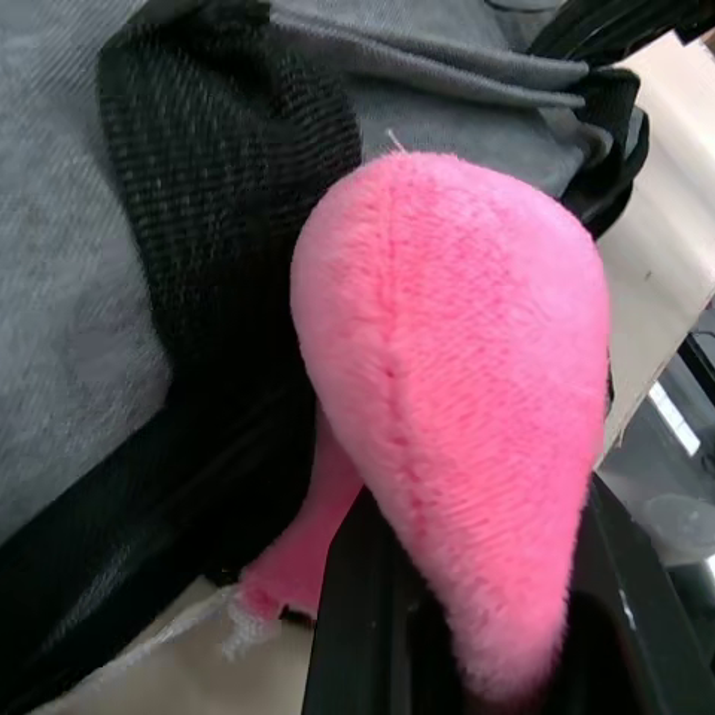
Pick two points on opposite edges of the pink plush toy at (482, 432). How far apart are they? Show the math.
Physical size ≈ 3.0 cm
Edge pixels: (322, 407), (597, 450)
Size in the image = √((597 - 322)² + (450 - 407)²) = 278 px
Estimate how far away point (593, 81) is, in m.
0.206
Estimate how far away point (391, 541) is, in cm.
6.3
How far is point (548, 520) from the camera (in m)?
0.058
